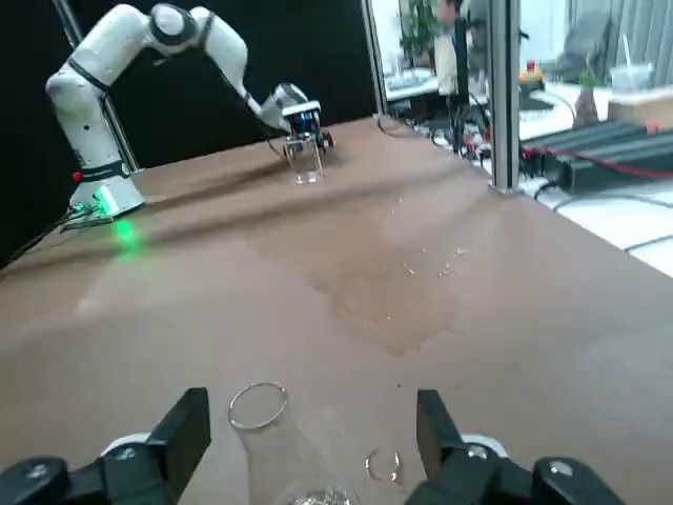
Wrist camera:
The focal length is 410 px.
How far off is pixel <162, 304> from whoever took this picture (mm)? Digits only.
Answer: 674
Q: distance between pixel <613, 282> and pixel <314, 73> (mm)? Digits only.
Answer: 1574
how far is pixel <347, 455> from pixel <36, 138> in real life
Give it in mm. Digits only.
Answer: 1387
